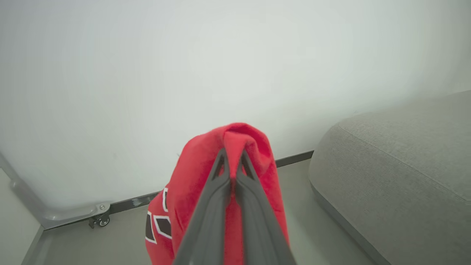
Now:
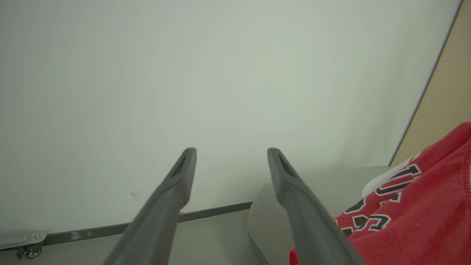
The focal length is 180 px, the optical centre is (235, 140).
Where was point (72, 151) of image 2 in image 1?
[106, 120]
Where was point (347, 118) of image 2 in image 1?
[432, 26]
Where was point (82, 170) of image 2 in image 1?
[123, 139]
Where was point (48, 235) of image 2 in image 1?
[111, 204]
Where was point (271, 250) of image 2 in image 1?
[345, 203]
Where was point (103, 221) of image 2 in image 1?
[158, 186]
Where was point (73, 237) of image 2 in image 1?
[135, 203]
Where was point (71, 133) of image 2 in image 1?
[99, 100]
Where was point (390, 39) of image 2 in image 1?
out of view
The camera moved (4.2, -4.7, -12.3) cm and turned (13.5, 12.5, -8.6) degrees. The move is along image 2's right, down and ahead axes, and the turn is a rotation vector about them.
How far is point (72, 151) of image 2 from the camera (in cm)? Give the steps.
Same point in image 1: (106, 120)
Lens distortion: too large to triangulate
Depth by eye ≈ 57.1 cm
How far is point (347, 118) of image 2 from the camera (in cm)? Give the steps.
Same point in image 1: (432, 26)
Lens distortion: too large to triangulate
Depth by eye ≈ 115.9 cm
